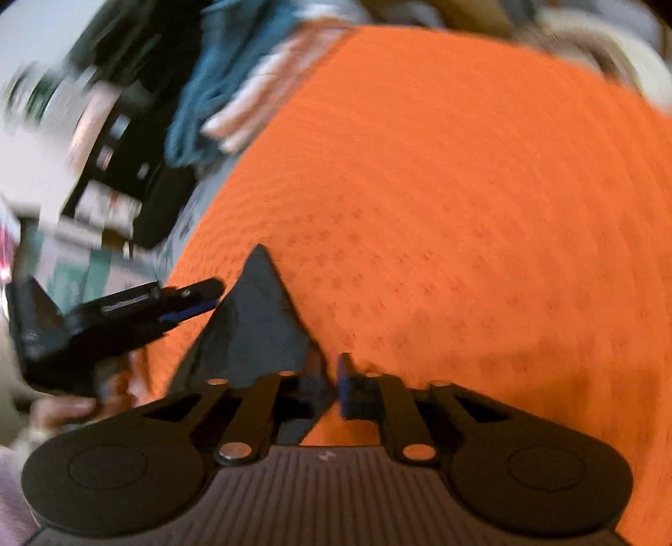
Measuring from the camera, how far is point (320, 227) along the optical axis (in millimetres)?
245

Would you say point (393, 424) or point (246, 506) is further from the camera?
point (393, 424)

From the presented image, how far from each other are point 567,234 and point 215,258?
0.36 meters

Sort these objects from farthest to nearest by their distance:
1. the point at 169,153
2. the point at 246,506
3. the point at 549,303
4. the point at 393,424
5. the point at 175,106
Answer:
1. the point at 169,153
2. the point at 175,106
3. the point at 549,303
4. the point at 393,424
5. the point at 246,506

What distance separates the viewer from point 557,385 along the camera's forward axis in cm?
10.4

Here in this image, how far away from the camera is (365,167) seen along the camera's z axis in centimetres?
23.0

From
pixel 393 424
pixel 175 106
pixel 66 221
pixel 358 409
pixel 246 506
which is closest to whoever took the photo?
pixel 246 506

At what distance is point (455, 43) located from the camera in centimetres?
19.8

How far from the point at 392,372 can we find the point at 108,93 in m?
0.91

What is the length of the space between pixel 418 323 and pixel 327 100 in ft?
0.89

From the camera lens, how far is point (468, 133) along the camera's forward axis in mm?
171

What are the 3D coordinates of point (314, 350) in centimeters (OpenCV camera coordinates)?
(-1.1, 4.3, 20.3)

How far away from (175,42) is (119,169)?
1.901 ft

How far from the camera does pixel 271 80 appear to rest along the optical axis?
0.36 m

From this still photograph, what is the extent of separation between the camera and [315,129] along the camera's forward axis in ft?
0.99

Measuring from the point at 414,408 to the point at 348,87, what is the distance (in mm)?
321

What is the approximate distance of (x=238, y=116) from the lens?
0.38 meters

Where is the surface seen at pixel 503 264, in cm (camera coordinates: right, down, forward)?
(8.6, -1.0, 13.9)

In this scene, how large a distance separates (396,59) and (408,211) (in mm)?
186

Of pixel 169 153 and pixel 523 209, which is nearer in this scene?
pixel 523 209

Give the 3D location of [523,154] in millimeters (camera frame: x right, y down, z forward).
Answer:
(109, -74, 142)

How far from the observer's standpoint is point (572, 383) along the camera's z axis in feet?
0.33

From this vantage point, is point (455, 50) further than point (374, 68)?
No
